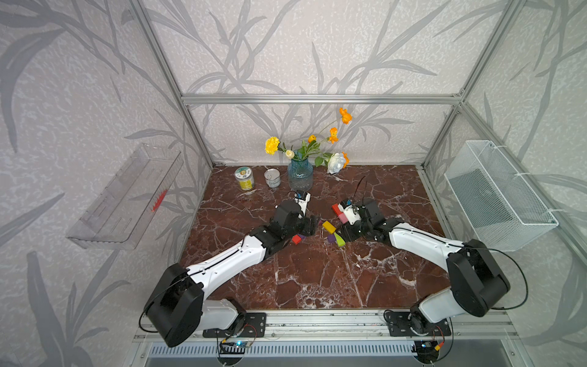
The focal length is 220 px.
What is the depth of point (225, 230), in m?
0.987
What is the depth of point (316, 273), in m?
0.866
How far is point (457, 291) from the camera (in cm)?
46.7
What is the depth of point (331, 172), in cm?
88.8
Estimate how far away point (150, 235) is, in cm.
81.5
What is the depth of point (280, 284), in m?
0.840
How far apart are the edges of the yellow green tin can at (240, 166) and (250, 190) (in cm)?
12.5
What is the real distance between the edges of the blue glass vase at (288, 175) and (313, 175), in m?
0.117
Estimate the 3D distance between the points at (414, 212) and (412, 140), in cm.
38.0
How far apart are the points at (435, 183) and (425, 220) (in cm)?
28.2
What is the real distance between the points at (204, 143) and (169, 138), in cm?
21.9
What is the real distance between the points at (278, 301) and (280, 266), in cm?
12.3
